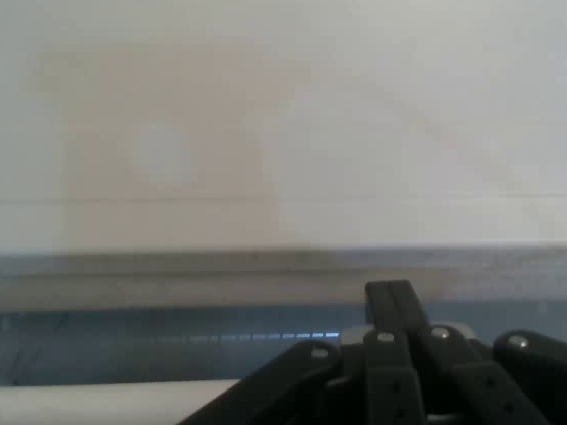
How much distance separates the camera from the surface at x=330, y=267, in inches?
The camera is separated from the surface at x=330, y=267 by 9 inches.

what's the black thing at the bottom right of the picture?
a robot gripper

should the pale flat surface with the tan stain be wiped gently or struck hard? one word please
gently

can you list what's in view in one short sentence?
there's a black gripper, a pale surface with a tan stain, a greyish ledge, a dark bluish strip with a row of small bright marks, and a whitish bar along the bottom.

